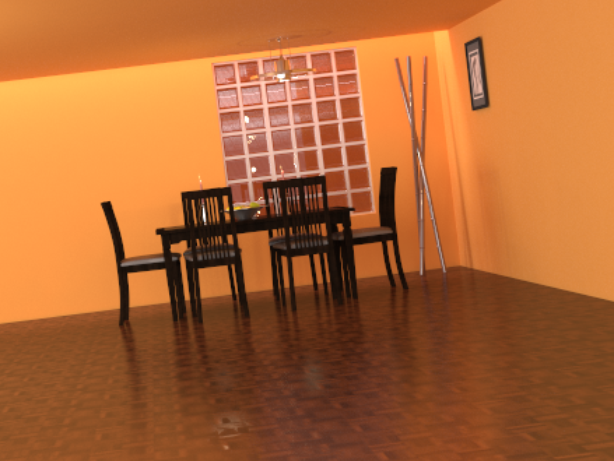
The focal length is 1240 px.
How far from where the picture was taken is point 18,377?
597 cm

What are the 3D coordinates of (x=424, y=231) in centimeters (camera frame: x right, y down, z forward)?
(84, 0, 905)

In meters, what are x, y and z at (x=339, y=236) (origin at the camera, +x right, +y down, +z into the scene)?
(0.20, 0.04, 7.97)

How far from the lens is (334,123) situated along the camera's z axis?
924 cm

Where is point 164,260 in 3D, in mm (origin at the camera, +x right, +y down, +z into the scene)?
(-894, 188, 7723)

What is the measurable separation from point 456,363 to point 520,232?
115 inches

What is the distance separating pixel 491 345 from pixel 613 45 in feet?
5.29

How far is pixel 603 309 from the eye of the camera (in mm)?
6079

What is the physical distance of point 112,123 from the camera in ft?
29.6

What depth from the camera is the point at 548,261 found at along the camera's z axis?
728cm

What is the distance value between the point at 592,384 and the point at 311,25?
3.89 meters

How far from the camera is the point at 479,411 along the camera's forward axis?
4.00 m

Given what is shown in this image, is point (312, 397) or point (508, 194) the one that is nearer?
point (312, 397)

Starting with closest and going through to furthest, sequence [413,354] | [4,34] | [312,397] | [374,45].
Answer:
1. [312,397]
2. [413,354]
3. [4,34]
4. [374,45]

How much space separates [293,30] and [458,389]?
3.77 m

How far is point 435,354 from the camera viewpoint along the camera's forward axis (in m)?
5.27

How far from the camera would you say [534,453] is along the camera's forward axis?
3.38 metres

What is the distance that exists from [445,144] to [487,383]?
5.03 m

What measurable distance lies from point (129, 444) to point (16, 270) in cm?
516

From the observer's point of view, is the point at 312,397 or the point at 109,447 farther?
the point at 312,397

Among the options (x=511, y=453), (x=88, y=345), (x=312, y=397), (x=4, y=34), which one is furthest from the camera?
(x=88, y=345)

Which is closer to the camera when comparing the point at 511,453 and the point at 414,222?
the point at 511,453

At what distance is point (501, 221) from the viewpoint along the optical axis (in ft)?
26.8
